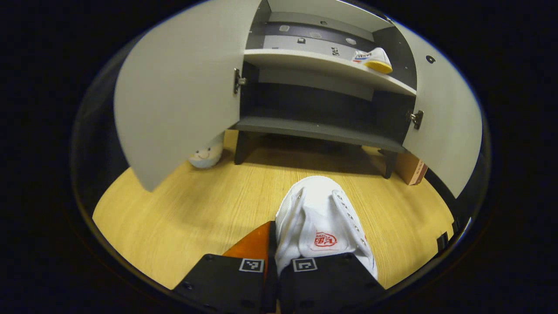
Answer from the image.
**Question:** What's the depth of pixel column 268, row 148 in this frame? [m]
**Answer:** 0.472 m from the camera.

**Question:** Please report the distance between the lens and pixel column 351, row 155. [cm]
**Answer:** It's 49.1 cm away.

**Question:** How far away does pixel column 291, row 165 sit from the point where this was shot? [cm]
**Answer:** Around 40.6 cm.

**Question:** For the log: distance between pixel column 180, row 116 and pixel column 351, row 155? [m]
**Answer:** Just about 0.543 m.

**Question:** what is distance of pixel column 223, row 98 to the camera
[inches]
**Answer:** 8.6 in or so.

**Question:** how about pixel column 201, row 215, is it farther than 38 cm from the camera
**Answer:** Nope

